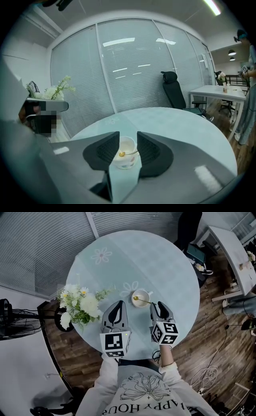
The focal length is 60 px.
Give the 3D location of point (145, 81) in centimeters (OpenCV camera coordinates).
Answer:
(22.7, -27.0, 77.7)

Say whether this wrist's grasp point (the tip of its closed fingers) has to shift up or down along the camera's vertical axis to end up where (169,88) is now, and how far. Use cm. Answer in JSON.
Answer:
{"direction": "up", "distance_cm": 21.3}

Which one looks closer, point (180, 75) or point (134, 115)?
point (134, 115)

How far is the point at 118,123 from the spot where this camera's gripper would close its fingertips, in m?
0.43

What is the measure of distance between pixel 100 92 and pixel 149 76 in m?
0.69

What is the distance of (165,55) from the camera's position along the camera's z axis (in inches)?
28.87

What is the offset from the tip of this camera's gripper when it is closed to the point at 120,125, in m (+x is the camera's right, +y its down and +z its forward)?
(-0.053, 0.138, 0.354)

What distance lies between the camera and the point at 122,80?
2.459 feet

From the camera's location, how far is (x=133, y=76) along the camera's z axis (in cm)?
75.4

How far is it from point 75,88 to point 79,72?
0.23m

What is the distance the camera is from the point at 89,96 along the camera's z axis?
29.35 inches

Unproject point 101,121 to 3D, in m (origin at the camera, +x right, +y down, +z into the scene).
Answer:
(-0.295, 0.221, 0.619)

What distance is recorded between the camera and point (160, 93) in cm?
82.2

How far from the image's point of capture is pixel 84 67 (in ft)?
2.21

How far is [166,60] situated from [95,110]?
4.260 ft

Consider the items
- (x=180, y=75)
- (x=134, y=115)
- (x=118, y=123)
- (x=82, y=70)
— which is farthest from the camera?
(x=180, y=75)

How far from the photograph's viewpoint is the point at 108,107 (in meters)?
0.79

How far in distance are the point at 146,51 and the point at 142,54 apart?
99 mm

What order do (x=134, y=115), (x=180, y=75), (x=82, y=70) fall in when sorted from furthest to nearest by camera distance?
(x=180, y=75) → (x=82, y=70) → (x=134, y=115)

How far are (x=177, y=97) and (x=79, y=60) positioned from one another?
58.59 inches

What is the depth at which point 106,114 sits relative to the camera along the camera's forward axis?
803 millimetres

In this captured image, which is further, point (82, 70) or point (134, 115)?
point (82, 70)

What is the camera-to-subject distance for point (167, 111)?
47.6 cm

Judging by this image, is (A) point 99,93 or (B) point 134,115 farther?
(A) point 99,93

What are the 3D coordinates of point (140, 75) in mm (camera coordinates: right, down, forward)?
(160, -357, 757)

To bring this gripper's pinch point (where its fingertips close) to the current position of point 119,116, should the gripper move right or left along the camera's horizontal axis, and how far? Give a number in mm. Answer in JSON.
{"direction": "left", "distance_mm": 95}

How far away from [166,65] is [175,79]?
26.5cm
